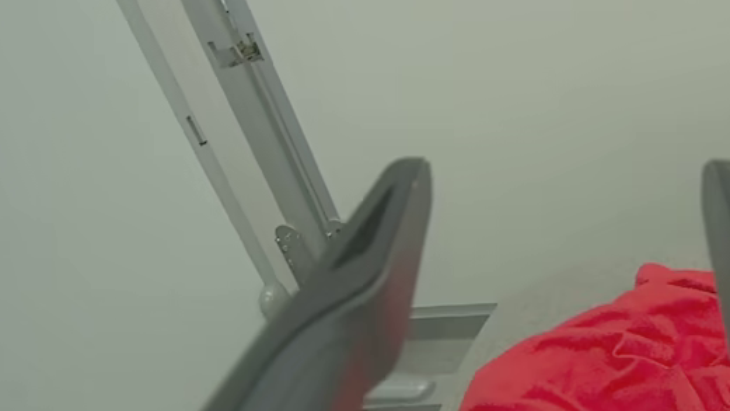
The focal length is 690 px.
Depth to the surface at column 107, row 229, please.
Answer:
61.0 cm, roughly.
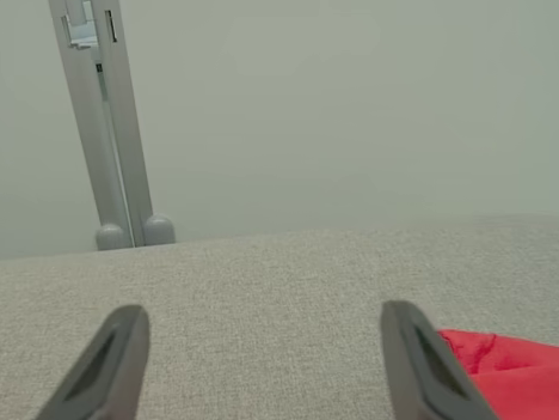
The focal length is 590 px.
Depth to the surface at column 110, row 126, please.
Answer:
71.7 cm, roughly.
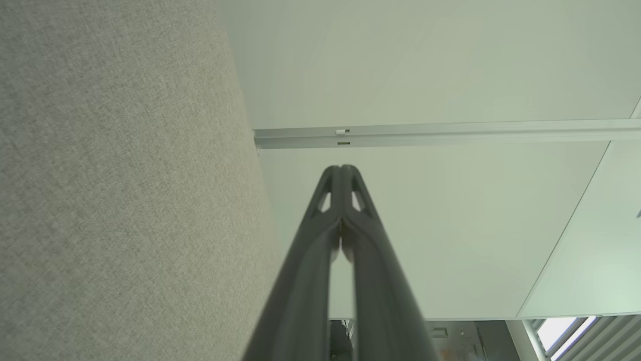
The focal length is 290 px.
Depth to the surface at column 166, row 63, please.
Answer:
21.0 cm, roughly.
